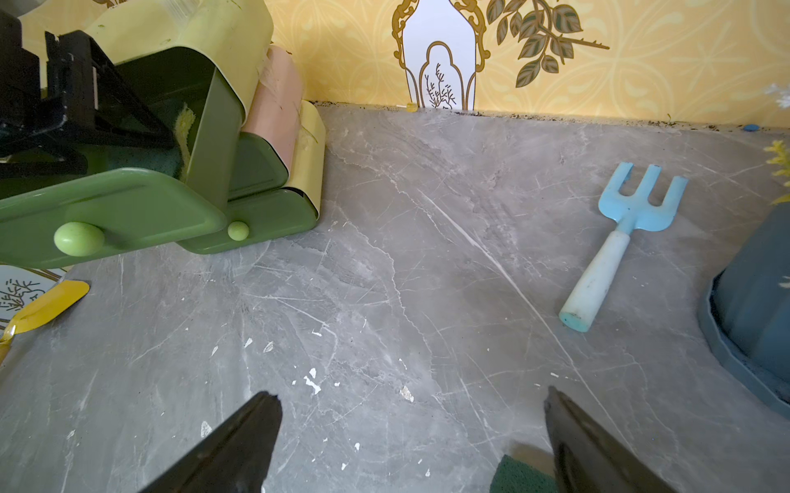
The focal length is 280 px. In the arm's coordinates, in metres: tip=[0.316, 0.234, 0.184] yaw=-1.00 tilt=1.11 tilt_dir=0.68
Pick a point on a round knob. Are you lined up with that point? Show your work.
Round knob: at (78, 237)
Spot straight below the gripper: (449, 444)
Error right in the image ≈ -0.237 m
Error up in the image ≈ 0.103 m
Image right, in the arm's axes = (cos(yaw), sin(yaw)) = (cos(-1.00), sin(-1.00)) = (0.540, -0.841)
Image up, in the arm's axes = (-sin(yaw), cos(yaw)) = (0.841, 0.540)
Move = error right × image right + error up × image up = -0.237 × (0.540, -0.841) + 0.103 × (0.841, 0.540) = (-0.041, 0.255) m
Target = tip + move = (0.316, 0.234) + (-0.041, 0.255) = (0.275, 0.489) m
Distance to move = √((-0.041)² + 0.255²) = 0.258 m
Lined up (within 0.02 m)? 0.258 ≥ 0.02, so no
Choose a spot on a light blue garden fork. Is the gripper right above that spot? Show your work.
Light blue garden fork: at (632, 211)
Spot straight below the gripper: (449, 444)
Error right in the image ≈ 0.203 m
Error up in the image ≈ 0.185 m
Image right, in the arm's axes = (cos(yaw), sin(yaw)) = (cos(-1.00), sin(-1.00)) = (0.540, -0.841)
Image up, in the arm's axes = (-sin(yaw), cos(yaw)) = (0.841, 0.540)
Move = error right × image right + error up × image up = 0.203 × (0.540, -0.841) + 0.185 × (0.841, 0.540) = (0.265, -0.071) m
Target = tip + move = (0.316, 0.234) + (0.265, -0.071) = (0.581, 0.163) m
Distance to move = √(0.265² + (-0.071)²) = 0.274 m
Lined up (within 0.02 m)? 0.274 ≥ 0.02, so no
